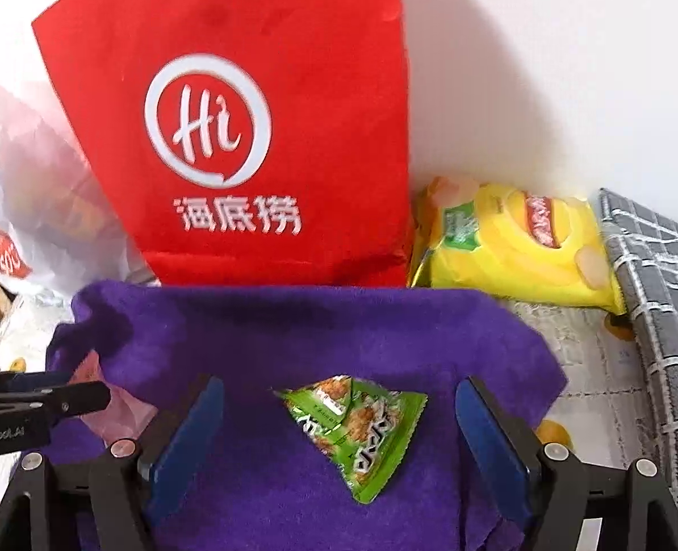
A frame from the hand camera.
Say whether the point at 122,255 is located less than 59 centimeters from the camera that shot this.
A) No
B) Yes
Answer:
B
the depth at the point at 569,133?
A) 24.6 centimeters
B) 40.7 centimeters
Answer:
A
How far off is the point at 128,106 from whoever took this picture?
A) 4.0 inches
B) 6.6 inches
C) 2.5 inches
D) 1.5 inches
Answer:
B
